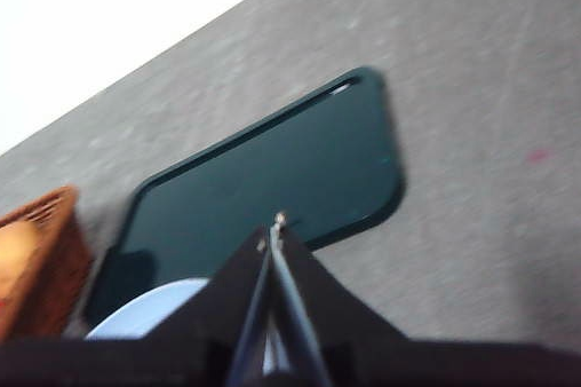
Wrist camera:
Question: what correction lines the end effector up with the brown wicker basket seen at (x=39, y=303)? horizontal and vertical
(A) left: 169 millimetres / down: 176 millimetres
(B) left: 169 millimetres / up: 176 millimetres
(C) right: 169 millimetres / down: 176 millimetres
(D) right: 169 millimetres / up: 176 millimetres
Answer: (A) left: 169 millimetres / down: 176 millimetres

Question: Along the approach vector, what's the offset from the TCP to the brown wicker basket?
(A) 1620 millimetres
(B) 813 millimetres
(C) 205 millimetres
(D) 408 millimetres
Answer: (C) 205 millimetres

